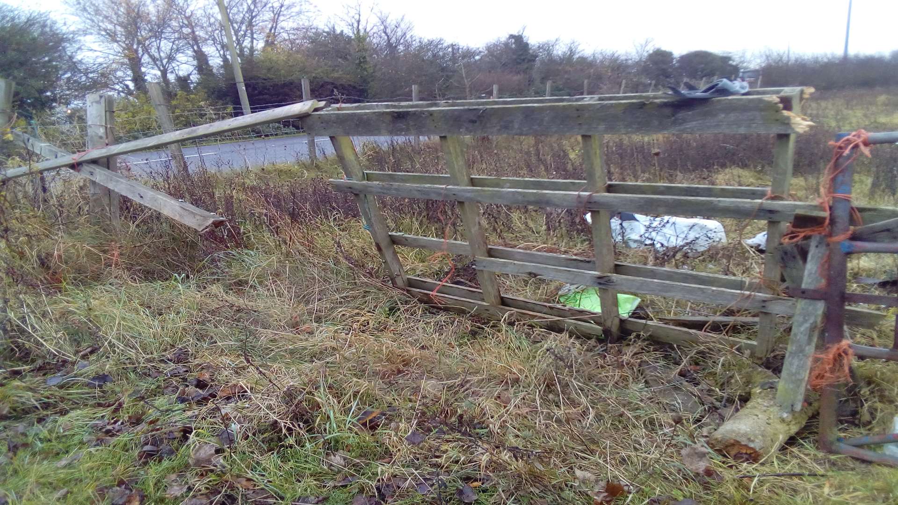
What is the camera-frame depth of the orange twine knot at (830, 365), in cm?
260.7
